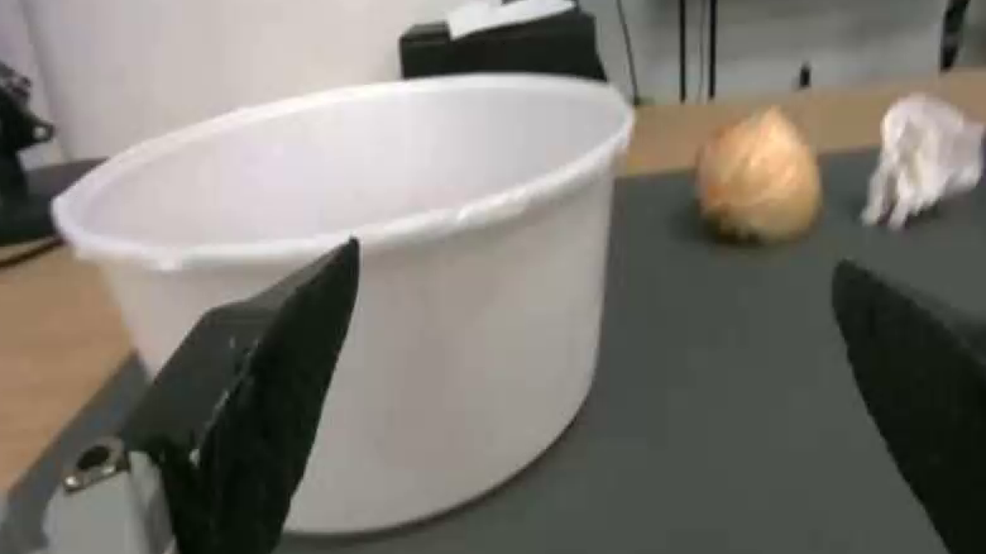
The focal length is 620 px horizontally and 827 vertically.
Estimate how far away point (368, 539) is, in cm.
22.2
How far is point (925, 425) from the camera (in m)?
0.097
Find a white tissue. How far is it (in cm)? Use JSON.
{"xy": [932, 158], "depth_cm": 38.9}
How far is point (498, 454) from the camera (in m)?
0.228
